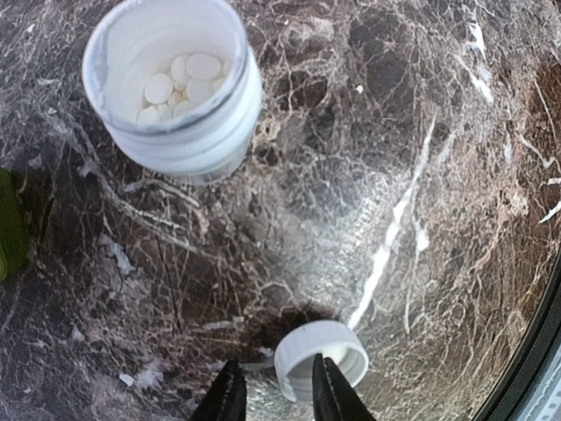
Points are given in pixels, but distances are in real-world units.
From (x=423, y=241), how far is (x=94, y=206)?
11.9 cm

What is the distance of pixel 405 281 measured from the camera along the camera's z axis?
10.4 centimetres

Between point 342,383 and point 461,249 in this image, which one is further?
point 461,249

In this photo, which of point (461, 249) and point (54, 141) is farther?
point (461, 249)

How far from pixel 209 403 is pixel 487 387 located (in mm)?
149

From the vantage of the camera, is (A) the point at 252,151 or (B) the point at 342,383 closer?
(B) the point at 342,383

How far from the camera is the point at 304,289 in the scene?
99 mm

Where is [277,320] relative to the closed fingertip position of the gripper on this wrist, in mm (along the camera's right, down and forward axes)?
(-1, -17, 6)

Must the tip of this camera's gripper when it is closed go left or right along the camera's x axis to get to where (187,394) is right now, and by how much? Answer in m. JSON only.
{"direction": "left", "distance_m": 0.035}

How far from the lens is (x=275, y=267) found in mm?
97

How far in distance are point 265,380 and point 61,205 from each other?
96 millimetres

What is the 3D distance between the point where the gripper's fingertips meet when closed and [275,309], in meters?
0.02

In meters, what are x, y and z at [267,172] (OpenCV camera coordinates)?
(-0.002, -0.013, 0.096)

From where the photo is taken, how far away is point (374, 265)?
0.10 m

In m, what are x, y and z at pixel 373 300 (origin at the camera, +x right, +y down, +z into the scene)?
(0.037, 0.032, 0.103)

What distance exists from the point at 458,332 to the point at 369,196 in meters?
0.08

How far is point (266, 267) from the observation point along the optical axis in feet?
0.32

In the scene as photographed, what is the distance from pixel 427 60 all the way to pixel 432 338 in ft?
0.38

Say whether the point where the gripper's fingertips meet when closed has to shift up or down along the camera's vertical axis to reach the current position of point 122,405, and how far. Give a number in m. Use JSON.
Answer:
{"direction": "down", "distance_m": 0.023}

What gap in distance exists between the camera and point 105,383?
3.59 inches

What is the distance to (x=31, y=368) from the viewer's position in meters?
0.09

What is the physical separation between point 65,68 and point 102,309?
0.09 metres

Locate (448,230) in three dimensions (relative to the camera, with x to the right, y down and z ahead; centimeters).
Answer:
(6.9, 0.7, 10.5)

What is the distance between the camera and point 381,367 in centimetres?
10.5

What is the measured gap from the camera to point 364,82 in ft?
0.32
